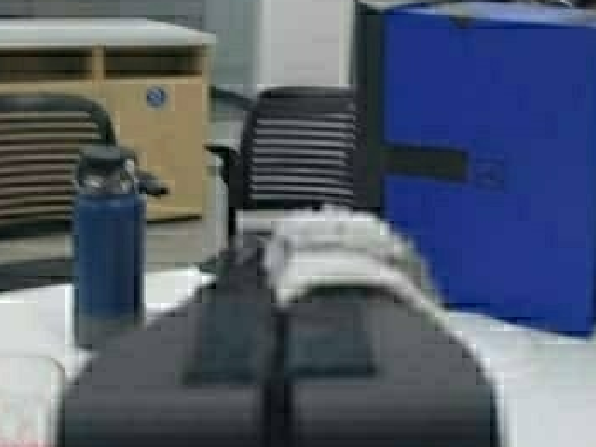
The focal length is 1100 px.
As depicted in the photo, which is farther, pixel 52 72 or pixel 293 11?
pixel 293 11

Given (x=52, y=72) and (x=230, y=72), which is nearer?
(x=52, y=72)

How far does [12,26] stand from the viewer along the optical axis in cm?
473.3

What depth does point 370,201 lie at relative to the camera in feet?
4.79

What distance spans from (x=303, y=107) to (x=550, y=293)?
1.41 m

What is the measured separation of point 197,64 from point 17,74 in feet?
2.44

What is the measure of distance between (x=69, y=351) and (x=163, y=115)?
340.4 cm

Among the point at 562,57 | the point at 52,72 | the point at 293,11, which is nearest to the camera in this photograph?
the point at 562,57

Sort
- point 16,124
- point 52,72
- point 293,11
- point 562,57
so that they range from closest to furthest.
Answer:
point 562,57 → point 16,124 → point 52,72 → point 293,11

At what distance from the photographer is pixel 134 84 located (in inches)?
178.16

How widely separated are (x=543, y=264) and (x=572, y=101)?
218mm

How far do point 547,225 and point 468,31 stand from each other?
0.26 meters

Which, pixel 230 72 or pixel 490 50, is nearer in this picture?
pixel 490 50

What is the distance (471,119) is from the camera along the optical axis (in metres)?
1.36

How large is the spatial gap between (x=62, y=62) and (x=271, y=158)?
6.729 feet

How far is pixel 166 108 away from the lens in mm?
4624

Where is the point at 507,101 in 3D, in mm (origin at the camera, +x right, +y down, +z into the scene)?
(255, -149, 1331)

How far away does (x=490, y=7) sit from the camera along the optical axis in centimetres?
136.8

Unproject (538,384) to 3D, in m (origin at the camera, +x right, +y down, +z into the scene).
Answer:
(0.275, 0.184, 1.255)

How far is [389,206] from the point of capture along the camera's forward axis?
145.0 centimetres

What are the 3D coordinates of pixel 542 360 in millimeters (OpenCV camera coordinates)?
(293, 165, 1320)

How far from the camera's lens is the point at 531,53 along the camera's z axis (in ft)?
4.25

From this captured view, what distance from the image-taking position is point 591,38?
1.25 metres
